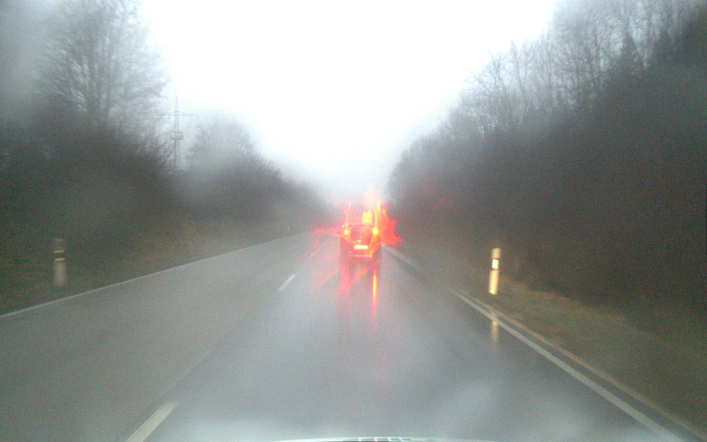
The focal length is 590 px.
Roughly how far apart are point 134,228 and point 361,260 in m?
10.4

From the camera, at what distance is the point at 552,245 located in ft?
65.8

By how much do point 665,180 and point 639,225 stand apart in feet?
5.31

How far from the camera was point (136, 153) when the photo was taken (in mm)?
27413

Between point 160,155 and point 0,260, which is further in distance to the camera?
point 160,155

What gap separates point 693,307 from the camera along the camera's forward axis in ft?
41.4

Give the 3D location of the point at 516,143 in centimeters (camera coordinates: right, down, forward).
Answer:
(997, -449, 3773)

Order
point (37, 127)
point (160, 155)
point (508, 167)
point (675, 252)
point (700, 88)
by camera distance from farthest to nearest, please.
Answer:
point (508, 167)
point (160, 155)
point (37, 127)
point (700, 88)
point (675, 252)

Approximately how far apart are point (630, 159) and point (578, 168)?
1139cm

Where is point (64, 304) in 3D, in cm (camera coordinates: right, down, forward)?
(-527, 148, 1062)

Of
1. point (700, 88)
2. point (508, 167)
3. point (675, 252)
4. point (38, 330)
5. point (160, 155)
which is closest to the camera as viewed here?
point (38, 330)

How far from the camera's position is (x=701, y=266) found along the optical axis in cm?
1218

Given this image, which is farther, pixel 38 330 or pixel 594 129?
pixel 594 129

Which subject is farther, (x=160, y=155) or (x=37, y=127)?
(x=160, y=155)

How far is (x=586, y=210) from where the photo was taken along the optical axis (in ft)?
58.0

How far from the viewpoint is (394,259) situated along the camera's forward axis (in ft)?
74.4

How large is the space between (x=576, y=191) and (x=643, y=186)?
5.82 ft

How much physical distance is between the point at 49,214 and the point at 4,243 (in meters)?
5.03

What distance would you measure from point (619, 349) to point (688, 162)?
282 inches

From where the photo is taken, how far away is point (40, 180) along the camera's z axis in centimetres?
2084

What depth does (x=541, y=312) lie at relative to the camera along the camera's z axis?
995 cm

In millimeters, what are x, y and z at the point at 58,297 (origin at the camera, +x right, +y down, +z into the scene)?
(-5742, 1452, 11356)

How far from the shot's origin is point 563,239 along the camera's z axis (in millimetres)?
20504
